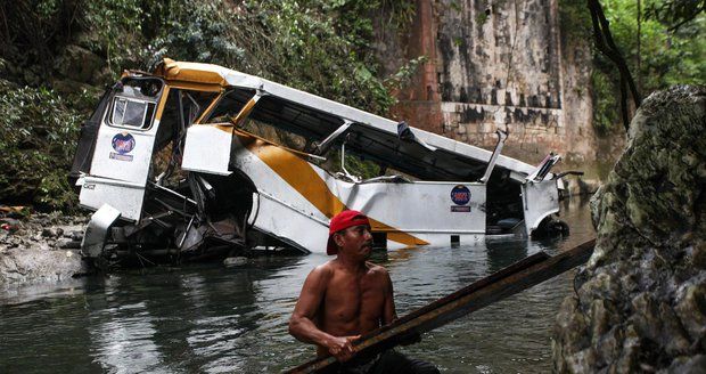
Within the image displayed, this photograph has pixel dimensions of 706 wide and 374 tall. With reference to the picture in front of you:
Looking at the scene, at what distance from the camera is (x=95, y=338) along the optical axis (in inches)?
254

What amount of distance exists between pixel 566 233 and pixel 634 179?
34.7 feet

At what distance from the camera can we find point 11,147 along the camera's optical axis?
1298 cm

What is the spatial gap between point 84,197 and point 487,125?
59.2 feet

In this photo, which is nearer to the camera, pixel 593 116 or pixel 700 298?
pixel 700 298

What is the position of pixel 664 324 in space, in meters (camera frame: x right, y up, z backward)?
(1.04, -0.46, -2.83)

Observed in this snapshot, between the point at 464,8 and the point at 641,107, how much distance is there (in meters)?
22.5

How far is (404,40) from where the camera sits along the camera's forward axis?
23.9 m

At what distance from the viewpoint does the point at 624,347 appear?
289cm

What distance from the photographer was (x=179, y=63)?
37.3ft

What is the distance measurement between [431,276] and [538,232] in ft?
14.9

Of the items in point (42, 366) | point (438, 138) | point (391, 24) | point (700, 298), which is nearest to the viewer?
point (700, 298)

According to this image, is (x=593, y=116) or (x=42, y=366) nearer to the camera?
(x=42, y=366)

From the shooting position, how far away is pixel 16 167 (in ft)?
42.6

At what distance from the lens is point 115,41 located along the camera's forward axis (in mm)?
15156

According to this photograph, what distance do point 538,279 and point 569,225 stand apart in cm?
1367

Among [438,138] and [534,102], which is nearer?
[438,138]

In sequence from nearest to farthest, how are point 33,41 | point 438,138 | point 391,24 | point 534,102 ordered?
point 438,138 → point 33,41 → point 391,24 → point 534,102

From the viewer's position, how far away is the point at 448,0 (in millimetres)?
24625

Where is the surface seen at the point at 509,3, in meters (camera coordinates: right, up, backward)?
(5.19, 6.06, -27.94)

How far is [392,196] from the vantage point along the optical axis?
12180mm

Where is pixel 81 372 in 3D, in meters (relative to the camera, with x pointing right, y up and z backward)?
(-1.72, -1.17, -5.34)

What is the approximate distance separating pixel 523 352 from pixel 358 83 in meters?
14.4
